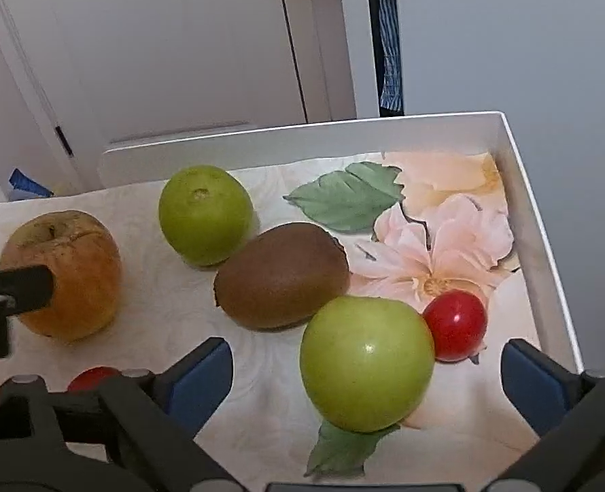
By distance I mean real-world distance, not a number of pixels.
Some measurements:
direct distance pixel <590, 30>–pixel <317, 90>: 39.4 in
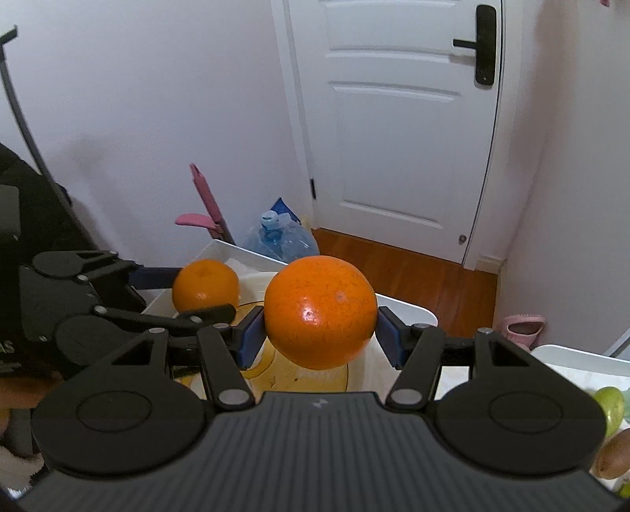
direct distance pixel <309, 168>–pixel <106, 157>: 36.6 in
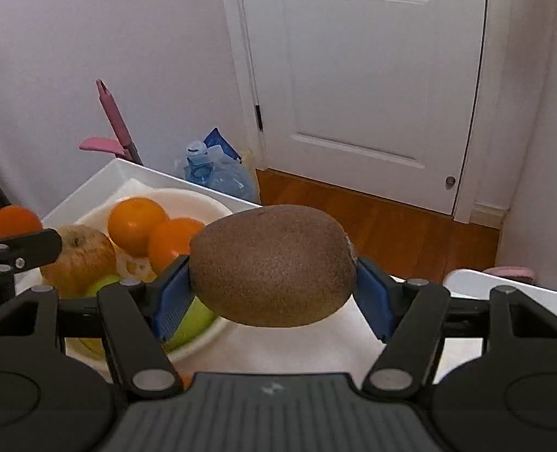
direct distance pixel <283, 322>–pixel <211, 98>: 50.7 in
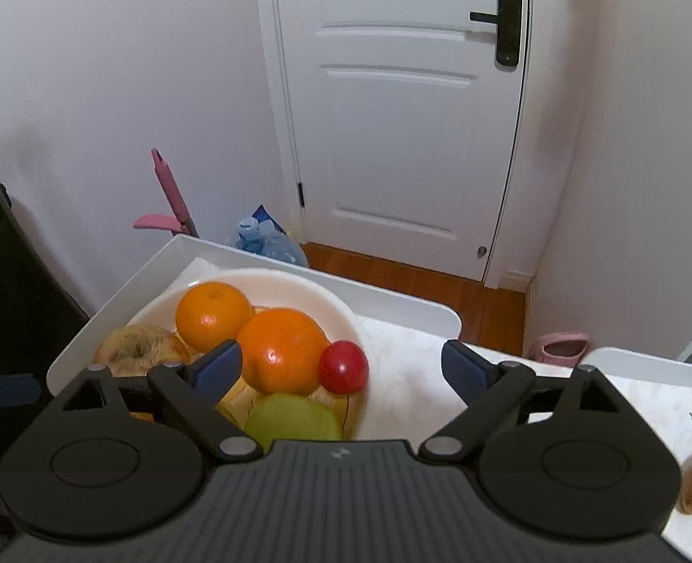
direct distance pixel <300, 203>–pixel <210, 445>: 55.0 in
